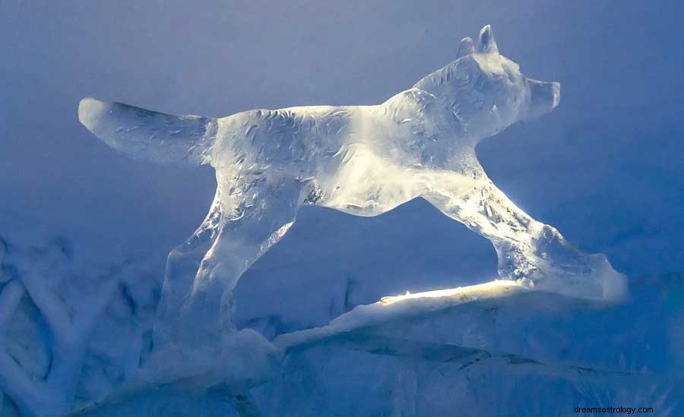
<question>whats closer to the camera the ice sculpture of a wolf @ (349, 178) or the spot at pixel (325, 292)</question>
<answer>ice sculpture of a wolf @ (349, 178)</answer>
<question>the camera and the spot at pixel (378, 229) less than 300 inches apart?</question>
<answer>yep</answer>
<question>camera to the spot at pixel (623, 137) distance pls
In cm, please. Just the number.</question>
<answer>385.5</answer>
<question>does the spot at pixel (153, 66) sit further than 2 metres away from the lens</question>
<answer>yep</answer>
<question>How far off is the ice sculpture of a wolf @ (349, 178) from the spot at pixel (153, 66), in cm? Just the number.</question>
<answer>94.6</answer>
